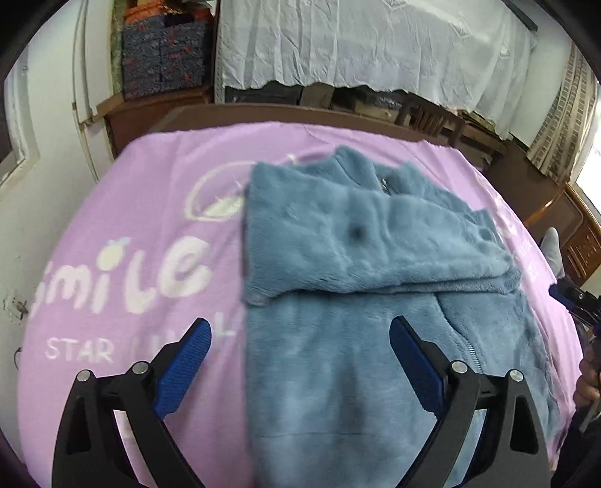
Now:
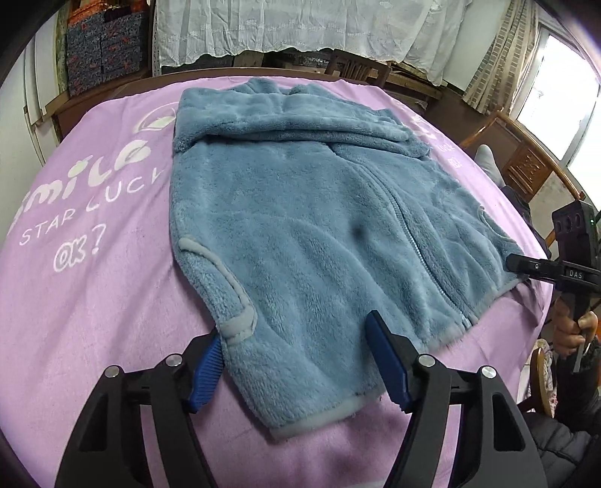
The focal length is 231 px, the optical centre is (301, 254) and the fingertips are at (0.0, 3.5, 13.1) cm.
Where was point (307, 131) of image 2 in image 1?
[421, 284]
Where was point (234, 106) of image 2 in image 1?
[329, 218]
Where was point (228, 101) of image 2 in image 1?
[319, 206]
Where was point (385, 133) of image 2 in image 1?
[492, 272]
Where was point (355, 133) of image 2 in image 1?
[467, 280]
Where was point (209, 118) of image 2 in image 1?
[302, 264]
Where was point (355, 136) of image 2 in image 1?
[466, 283]
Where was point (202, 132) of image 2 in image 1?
[292, 289]
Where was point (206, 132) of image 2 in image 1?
[298, 288]
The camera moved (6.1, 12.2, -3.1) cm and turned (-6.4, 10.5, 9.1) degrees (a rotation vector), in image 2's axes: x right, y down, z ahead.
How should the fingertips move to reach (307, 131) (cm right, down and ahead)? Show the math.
Same point in image 1: (421, 284)
Lens distortion: too large to triangulate
Estimated depth ≈ 21.9 cm
Right of the camera ≈ 0.6 cm
Down from the camera ≈ -13.0 cm
Offset = (right, down, depth) − fingertips = (0.6, -13.0, 21.9) − (0.0, 3.5, 13.1) = (0.6, -16.5, 8.8) cm
If I closed now, would that point be between the fingertips? no
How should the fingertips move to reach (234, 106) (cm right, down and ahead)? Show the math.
Same point in image 1: (329, 218)
Lens distortion: too large to triangulate
Estimated depth ≈ 22.5 cm
Right of the camera ≈ -8.0 cm
Down from the camera ≈ -17.6 cm
Offset = (right, down, depth) − fingertips = (-8.0, -17.6, 22.5) − (0.0, 3.5, 13.1) = (-8.0, -21.1, 9.4) cm
If I closed now, would that point be between the fingertips? no
